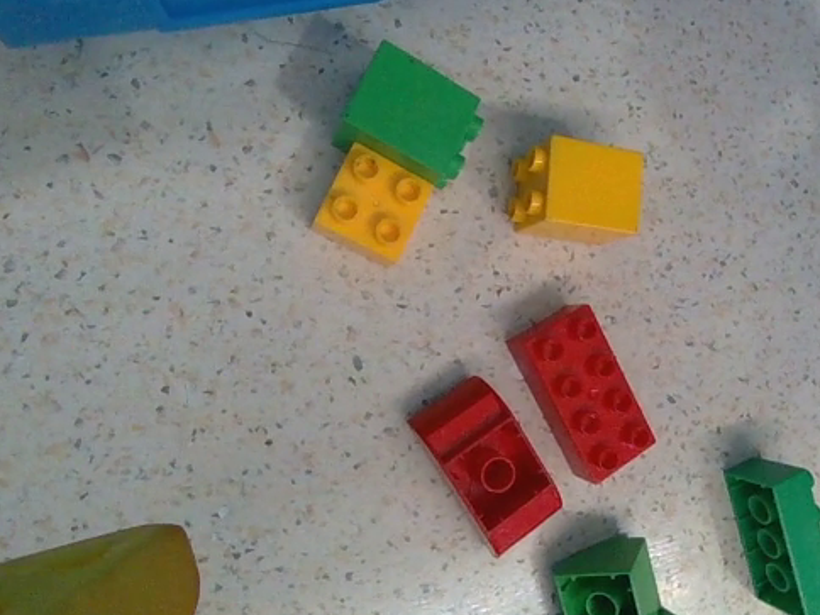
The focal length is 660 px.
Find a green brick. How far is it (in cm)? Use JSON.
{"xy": [607, 592], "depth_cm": 25.2}
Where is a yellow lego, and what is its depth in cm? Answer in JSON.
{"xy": [578, 187], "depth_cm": 24.1}
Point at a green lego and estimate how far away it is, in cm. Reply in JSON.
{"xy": [409, 110], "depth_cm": 22.0}
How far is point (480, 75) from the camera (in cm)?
26.2
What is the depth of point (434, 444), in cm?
23.3
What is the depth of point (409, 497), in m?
0.248
